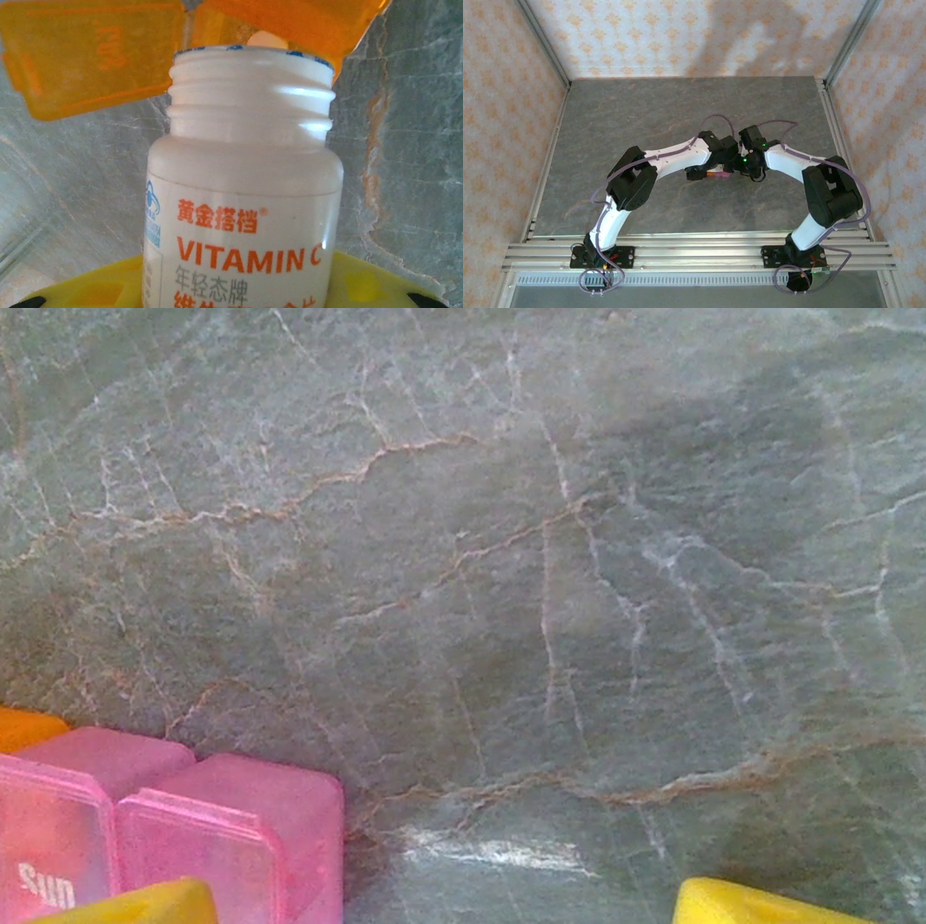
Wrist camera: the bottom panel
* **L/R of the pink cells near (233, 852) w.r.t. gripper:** left
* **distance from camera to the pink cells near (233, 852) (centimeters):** 9.2
